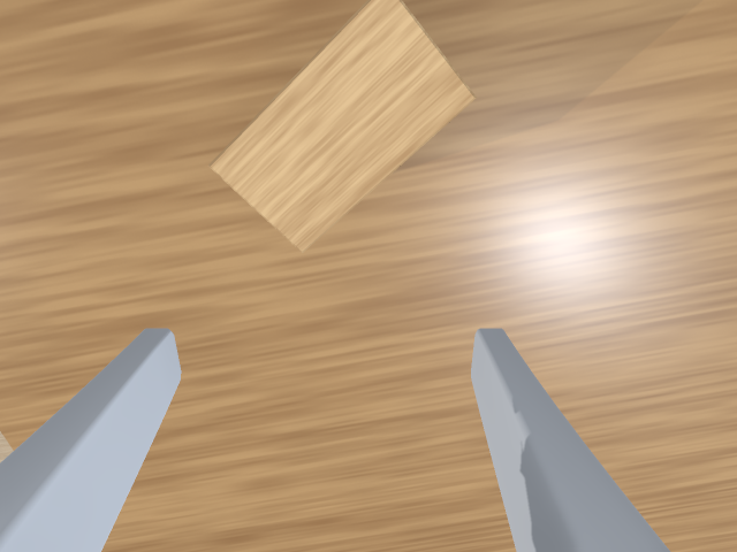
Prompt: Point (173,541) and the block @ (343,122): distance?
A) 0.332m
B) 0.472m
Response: A

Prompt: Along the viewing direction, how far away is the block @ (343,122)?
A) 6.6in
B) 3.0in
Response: A

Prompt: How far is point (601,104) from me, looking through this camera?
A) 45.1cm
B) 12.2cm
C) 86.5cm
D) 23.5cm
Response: D

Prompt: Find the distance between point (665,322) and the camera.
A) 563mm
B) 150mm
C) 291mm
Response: C

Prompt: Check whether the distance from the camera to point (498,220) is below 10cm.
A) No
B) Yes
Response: A

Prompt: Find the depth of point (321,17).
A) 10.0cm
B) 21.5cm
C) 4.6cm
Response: B

